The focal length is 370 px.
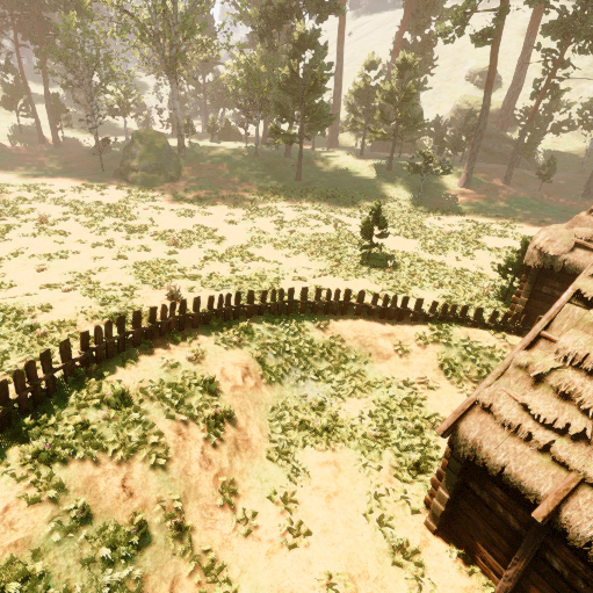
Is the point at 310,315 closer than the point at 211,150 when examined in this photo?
Yes

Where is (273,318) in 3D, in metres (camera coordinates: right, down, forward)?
(-1.05, 0.93, 16.01)

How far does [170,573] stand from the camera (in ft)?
25.6

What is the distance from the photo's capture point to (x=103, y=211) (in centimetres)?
2653

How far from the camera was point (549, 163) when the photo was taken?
41190mm

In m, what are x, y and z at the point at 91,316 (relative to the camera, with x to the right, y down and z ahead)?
(-7.18, 0.68, 12.43)

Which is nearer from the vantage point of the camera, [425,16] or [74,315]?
[74,315]

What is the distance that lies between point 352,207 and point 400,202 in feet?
17.1

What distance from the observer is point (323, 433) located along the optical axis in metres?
12.2

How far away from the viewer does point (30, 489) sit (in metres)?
7.11

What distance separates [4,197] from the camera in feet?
87.6

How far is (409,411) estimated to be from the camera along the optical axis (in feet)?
44.6

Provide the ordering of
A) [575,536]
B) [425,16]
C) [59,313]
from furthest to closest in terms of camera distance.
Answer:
[425,16] → [59,313] → [575,536]

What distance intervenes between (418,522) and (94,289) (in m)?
14.1

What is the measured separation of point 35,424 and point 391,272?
1809 centimetres

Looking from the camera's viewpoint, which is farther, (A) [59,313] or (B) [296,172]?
(B) [296,172]

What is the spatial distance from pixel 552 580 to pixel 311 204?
3070 centimetres

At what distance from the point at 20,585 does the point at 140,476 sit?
2.98 meters

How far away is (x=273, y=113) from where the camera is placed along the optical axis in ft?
121

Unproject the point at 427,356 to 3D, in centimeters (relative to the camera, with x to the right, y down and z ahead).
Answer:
(528, 244, 1570)

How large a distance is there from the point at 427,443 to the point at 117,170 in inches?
1590

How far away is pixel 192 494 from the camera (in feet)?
30.1

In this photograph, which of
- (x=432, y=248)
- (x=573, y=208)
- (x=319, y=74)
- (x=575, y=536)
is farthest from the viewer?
(x=573, y=208)
